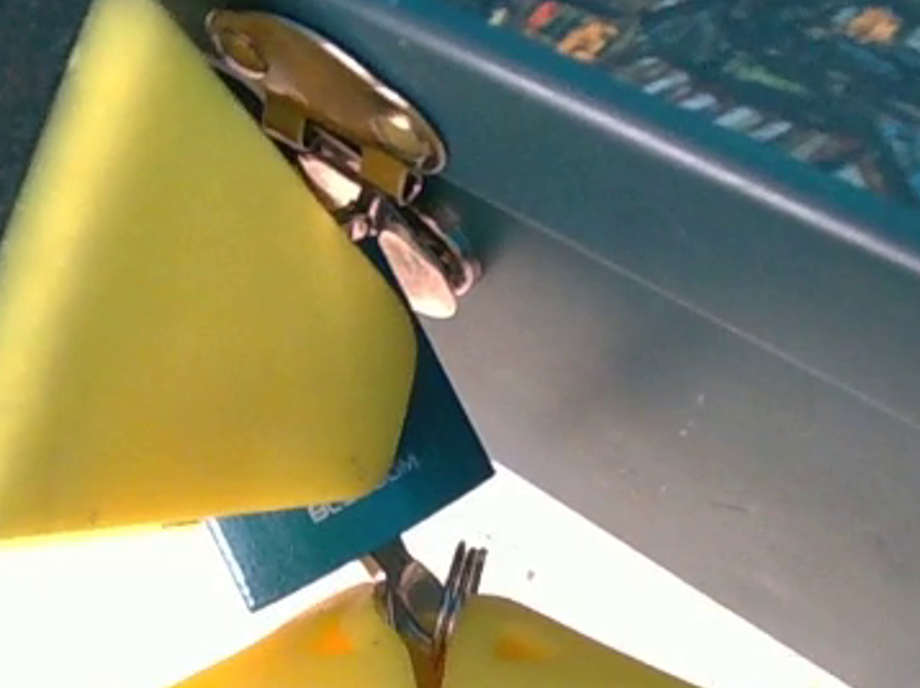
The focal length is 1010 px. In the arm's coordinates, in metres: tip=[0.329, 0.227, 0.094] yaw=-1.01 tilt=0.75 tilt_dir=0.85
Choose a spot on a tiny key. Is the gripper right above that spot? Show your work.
Tiny key: pixel (425, 596)
Spot straight below the gripper: (564, 596)
Offset right in the image ≈ 0.001 m
Offset up in the image ≈ 0.005 m
Image right, in the arm's axes = (cos(yaw), sin(yaw)) = (cos(-1.01), sin(-1.01)) = (0.532, -0.847)
Image up, in the arm's axes = (-sin(yaw), cos(yaw)) = (0.847, 0.532)
Move = offset right * image right + offset up * image up = 0.001 * (0.532, -0.847) + 0.005 * (0.847, 0.532) = (0.005, 0.002) m
Target = tip + move = (0.329, 0.227) + (0.005, 0.002) = (0.334, 0.229) m
Length of the move = sqrt(0.005^2 + 0.002^2) = 0.005 m
Lined up (within 0.02 m)? 0.005 < 0.02, so yes
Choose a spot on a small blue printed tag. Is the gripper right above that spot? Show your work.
Small blue printed tag: pixel (355, 509)
Spot straight below the gripper: (564, 596)
Offset right in the image ≈ -0.004 m
Offset up in the image ≈ 0.012 m
Image right, in the arm's axes = (cos(yaw), sin(yaw)) = (cos(-1.01), sin(-1.01)) = (0.532, -0.847)
Image up, in the arm's axes = (-sin(yaw), cos(yaw)) = (0.847, 0.532)
Move = offset right * image right + offset up * image up = -0.004 * (0.532, -0.847) + 0.012 * (0.847, 0.532) = (0.008, 0.010) m
Target = tip + move = (0.329, 0.227) + (0.008, 0.010) = (0.337, 0.237) m
Length of the move = sqrt(0.008^2 + 0.010^2) = 0.013 m
Lined up (within 0.02 m)? 0.013 < 0.02, so yes
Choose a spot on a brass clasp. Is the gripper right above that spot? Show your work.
Brass clasp: pixel (330, 116)
Spot straight below the gripper: (564, 596)
Offset right in the image ≈ -0.002 m
Offset up in the image ≈ 0.044 m
Image right, in the arm's axes = (cos(yaw), sin(yaw)) = (cos(-1.01), sin(-1.01)) = (0.532, -0.847)
Image up, in the arm's axes = (-sin(yaw), cos(yaw)) = (0.847, 0.532)
Move = offset right * image right + offset up * image up = -0.002 * (0.532, -0.847) + 0.044 * (0.847, 0.532) = (0.036, 0.025) m
Target = tip + move = (0.329, 0.227) + (0.036, 0.025) = (0.365, 0.252) m
Length of the move = sqrt(0.036^2 + 0.025^2) = 0.044 m
Lined up (within 0.02 m)? 0.044 >= 0.02, so no
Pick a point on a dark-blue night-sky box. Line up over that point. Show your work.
Dark-blue night-sky box: pixel (805, 163)
Spot straight below the gripper: (564, 596)
Offset right in the image ≈ 0.033 m
Offset up in the image ≈ 0.031 m
Image right, in the arm's axes = (cos(yaw), sin(yaw)) = (cos(-1.01), sin(-1.01)) = (0.532, -0.847)
Image up, in the arm's axes = (-sin(yaw), cos(yaw)) = (0.847, 0.532)
Move = offset right * image right + offset up * image up = 0.033 * (0.532, -0.847) + 0.031 * (0.847, 0.532) = (0.044, -0.011) m
Target = tip + move = (0.329, 0.227) + (0.044, -0.011) = (0.373, 0.216) m
Length of the move = sqrt(0.044^2 + (-0.011)^2) = 0.045 m
Lined up before the move (within 0.02 m)? 0.045 >= 0.02, so no
